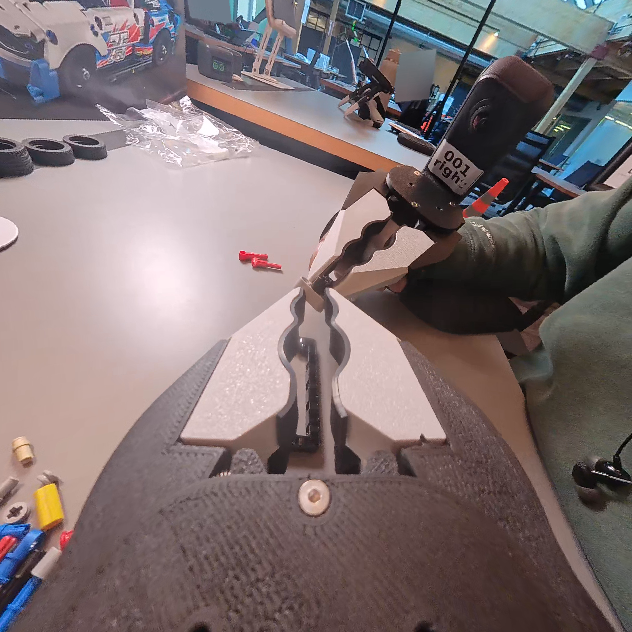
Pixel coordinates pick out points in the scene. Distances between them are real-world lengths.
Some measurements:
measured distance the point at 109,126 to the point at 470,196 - 3451 mm
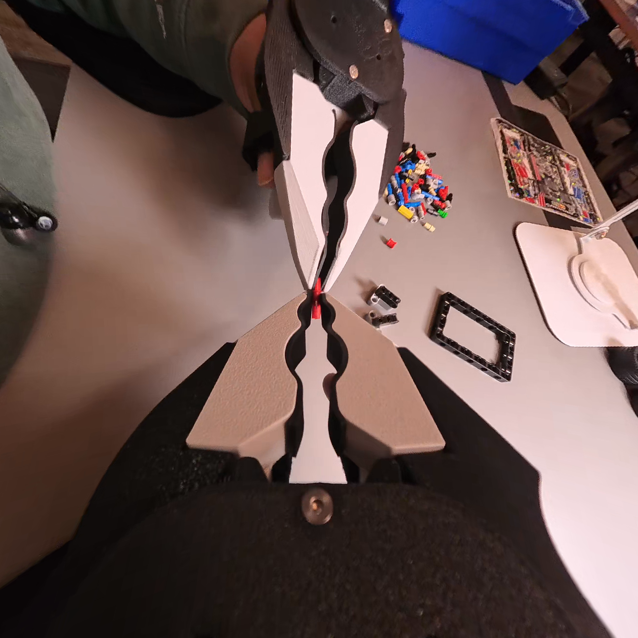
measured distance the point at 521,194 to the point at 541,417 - 309 mm
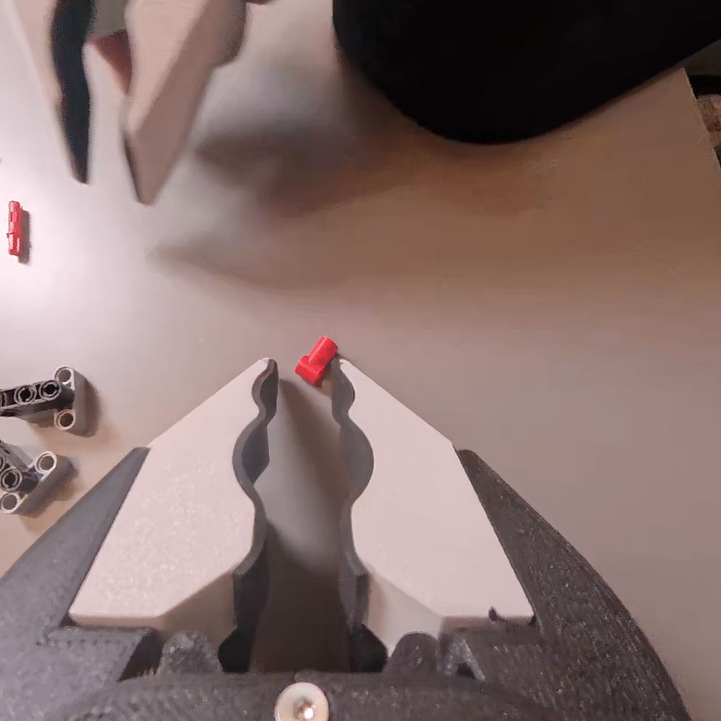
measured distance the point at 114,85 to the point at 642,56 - 217 mm
